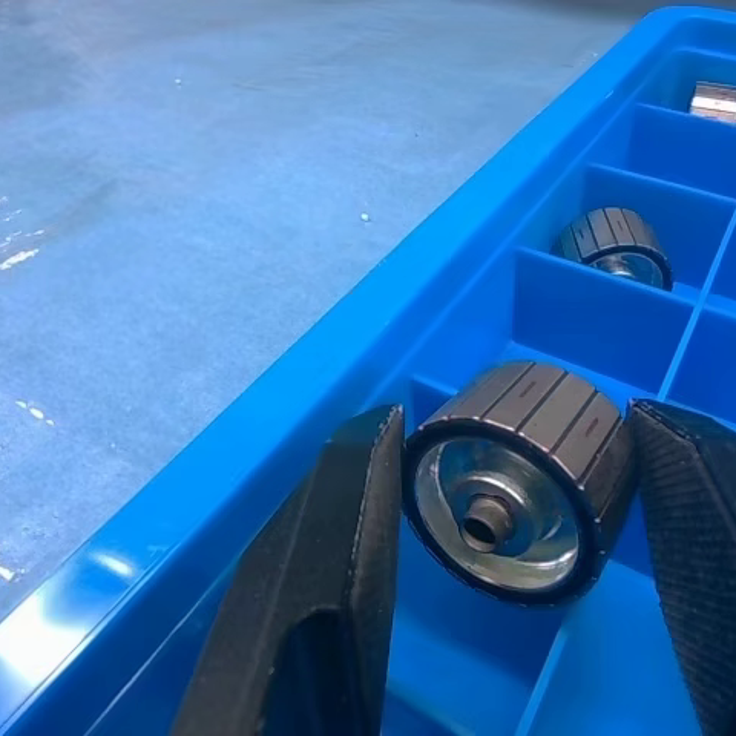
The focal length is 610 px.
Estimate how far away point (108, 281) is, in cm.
22.1
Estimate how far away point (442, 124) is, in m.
0.30
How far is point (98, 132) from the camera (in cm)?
29.5
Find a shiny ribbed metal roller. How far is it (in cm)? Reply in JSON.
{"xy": [520, 468], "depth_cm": 9.8}
